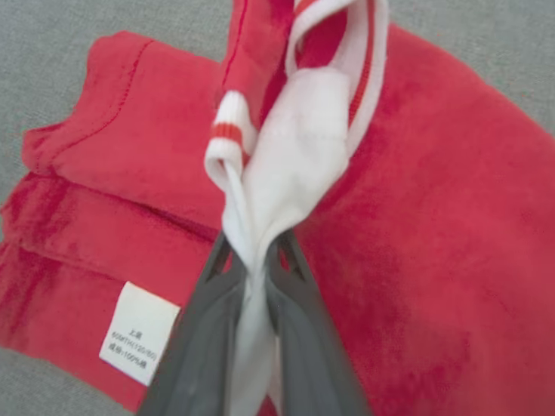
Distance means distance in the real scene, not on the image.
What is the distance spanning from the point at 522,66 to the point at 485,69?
1.7 cm

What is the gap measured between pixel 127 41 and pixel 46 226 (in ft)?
0.300

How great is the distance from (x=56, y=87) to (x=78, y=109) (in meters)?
0.035

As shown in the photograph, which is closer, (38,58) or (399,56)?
(399,56)

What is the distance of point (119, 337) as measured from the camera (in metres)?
0.145

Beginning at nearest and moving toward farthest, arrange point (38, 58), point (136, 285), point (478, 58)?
point (136, 285)
point (478, 58)
point (38, 58)

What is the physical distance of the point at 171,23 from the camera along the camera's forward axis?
0.189 meters

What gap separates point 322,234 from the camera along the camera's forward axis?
156 millimetres

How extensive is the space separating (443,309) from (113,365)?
13.2cm

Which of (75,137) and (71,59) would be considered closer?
(75,137)

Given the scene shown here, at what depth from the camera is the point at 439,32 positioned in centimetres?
17.6

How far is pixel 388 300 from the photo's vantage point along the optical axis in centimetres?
14.8

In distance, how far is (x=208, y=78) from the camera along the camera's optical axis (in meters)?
0.163

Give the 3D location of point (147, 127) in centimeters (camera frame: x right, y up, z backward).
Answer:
(-5.6, 3.5, -15.9)

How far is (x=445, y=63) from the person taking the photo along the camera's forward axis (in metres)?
0.158

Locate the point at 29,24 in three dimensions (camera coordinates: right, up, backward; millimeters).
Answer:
(-136, 101, -198)

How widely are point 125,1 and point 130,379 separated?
188 millimetres

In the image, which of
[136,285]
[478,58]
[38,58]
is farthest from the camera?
[38,58]

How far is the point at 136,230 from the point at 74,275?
0.035 m

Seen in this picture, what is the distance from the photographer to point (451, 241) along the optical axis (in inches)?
5.93

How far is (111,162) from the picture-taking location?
15.1 centimetres

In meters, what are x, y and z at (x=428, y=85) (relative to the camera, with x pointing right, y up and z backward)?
(0.064, 0.052, -0.159)
